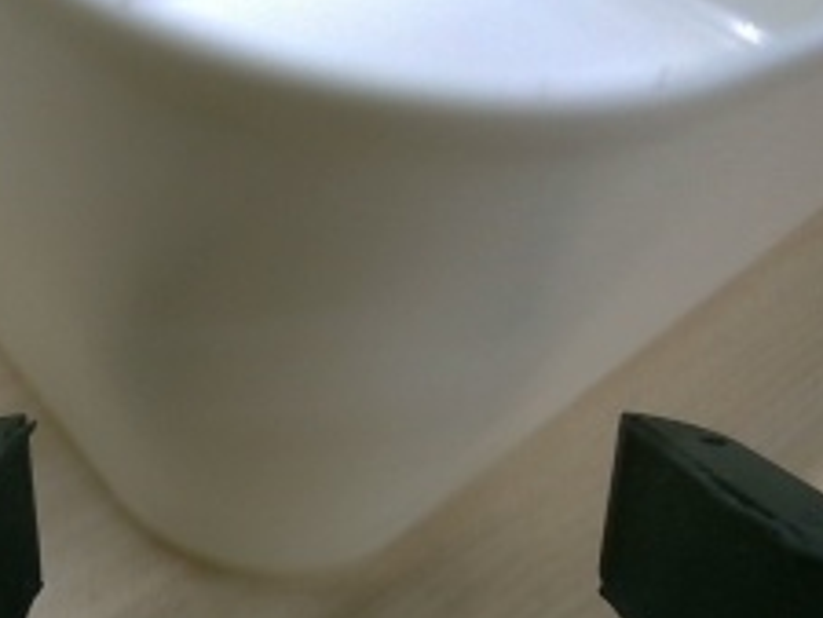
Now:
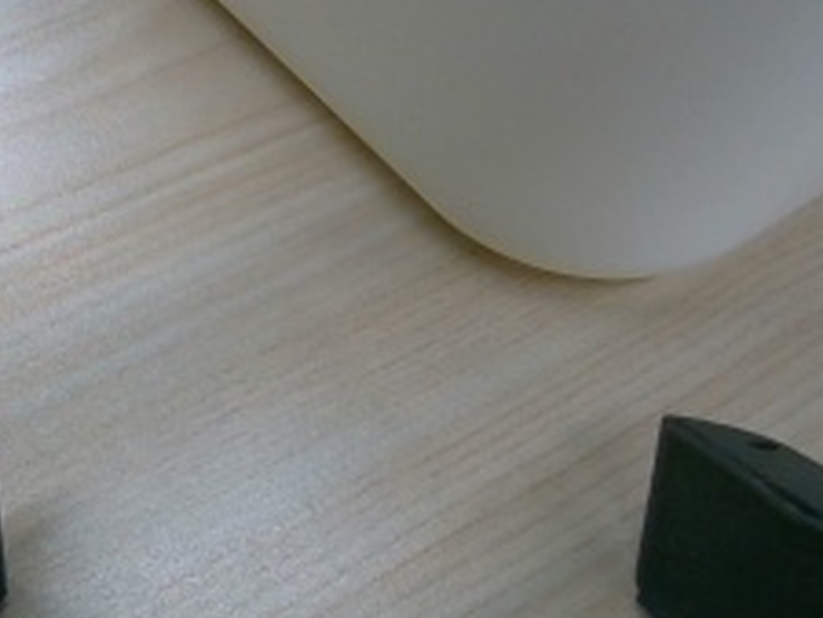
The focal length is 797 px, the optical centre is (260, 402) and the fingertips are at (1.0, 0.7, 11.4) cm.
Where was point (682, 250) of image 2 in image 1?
[345, 544]
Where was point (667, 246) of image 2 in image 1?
[332, 539]
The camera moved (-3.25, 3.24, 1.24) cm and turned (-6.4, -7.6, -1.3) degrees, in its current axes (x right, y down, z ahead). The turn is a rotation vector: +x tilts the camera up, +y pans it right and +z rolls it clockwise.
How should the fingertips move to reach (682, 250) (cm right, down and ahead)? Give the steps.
In image 1: (345, 544)
Lens distortion: small
With the camera's turn undone = (345, 544) rotated by (6.4, 7.6, 1.3) degrees = (450, 459)
Disparity in x = 450 - 682 = -232 px
Pixels from centre = 450 - 260 = 190 px
Depth = (focal length · move right - pixels from centre · move ahead) / disparity = (797 · (-3.25) - 190 · 1.24) / (-232) = (-2590.25 - 235.6) / (-232) = -2825.85 / (-232) = 12.2 cm
Right of the camera = (x - centre x) · depth / focal length = (682 - 260) · 12.2 / 797 = 6.5 cm
Down from the camera = (y - centre y) · depth / focal length = (250 - 402) · 12.2 / 797 = -2.3 cm
Offset = (right, down, depth) - fingertips = (6.5, -2.3, 12.2) - (1.0, 0.7, 11.4) = (5.5, -3.0, 0.8) cm
Between the fingers? no
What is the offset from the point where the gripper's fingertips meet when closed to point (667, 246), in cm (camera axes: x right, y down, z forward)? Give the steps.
In image 1: (332, 539)
Lens distortion: small
With the camera's turn undone = (332, 539) rotated by (6.4, 7.6, 1.3) degrees = (437, 453)
Disparity in x = 437 - 667 = -230 px
Pixels from centre = 437 - 260 = 177 px
Depth = (focal length · move right - pixels from centre · move ahead) / disparity = (797 · (-3.25) - 177 · 1.24) / (-230) = (-2590.25 - 219.48) / (-230) = -2809.73 / (-230) = 12.2 cm
Right of the camera = (x - centre x) · depth / focal length = (667 - 260) · 12.2 / 797 = 6.2 cm
Down from the camera = (y - centre y) · depth / focal length = (246 - 402) · 12.2 / 797 = -2.4 cm
Offset = (right, down, depth) - fingertips = (6.2, -2.4, 12.2) - (1.0, 0.7, 11.4) = (5.2, -3.1, 0.8) cm
Between the fingers? no
